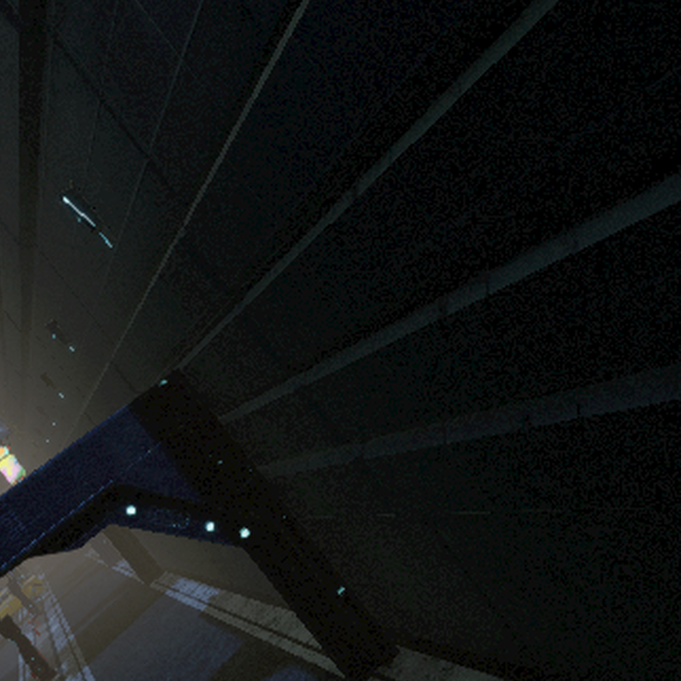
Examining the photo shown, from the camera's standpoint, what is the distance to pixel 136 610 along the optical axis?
920 inches

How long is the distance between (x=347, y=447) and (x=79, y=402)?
43.6 ft

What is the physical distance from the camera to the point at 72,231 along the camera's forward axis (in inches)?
389

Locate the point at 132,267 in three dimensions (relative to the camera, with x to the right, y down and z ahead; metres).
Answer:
(-2.70, -0.98, 8.94)

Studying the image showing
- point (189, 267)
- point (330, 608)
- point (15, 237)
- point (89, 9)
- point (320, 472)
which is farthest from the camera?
point (15, 237)

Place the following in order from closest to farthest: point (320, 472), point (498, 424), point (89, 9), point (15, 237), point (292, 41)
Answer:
point (292, 41) < point (498, 424) < point (89, 9) < point (320, 472) < point (15, 237)

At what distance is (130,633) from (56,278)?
13311 millimetres

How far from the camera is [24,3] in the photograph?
6.16 meters

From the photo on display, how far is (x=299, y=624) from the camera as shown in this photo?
12839 millimetres

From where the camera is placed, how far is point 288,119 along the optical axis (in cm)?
431

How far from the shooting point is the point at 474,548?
6583mm

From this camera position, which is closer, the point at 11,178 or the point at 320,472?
the point at 320,472

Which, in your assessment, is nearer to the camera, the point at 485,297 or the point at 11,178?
the point at 485,297

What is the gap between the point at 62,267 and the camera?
11500mm

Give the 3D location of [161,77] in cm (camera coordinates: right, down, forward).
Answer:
(-148, -220, 556)

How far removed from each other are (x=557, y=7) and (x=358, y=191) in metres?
1.88

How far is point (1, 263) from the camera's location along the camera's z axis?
45.6ft

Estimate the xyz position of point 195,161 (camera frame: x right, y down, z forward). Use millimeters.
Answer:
(-1281, -1609, 6009)

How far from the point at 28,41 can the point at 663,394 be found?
259 inches

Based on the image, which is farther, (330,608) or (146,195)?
(330,608)

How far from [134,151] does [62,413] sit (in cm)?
1720

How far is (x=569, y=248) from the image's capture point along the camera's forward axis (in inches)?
131

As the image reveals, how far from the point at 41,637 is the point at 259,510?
27.8 meters
